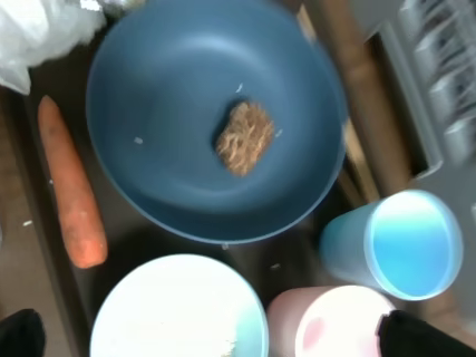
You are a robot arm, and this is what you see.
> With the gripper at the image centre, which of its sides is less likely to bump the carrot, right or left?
right
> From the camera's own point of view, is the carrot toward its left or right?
left
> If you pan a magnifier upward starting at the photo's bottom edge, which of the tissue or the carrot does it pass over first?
the carrot
